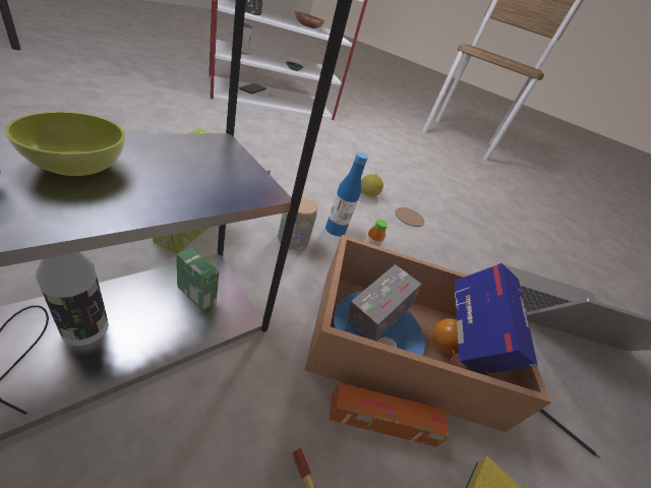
which of the box located at 382,302 and the bottle located at 73,297 does the camera see from farther away The box
When you look at this picture and think about how far things are from the camera, which would you say is nearer, the coaster located at 409,217 or the spot at pixel 447,120? The coaster located at 409,217
Who's farther from the camera here, the spot at pixel 128,292 or the spot at pixel 209,206? The spot at pixel 128,292
Find the distance between the bowl located at 67,139 and the camera. 37.8 centimeters
Tell me whether the spot at pixel 146,328 is closer to the camera than the spot at pixel 281,471. No
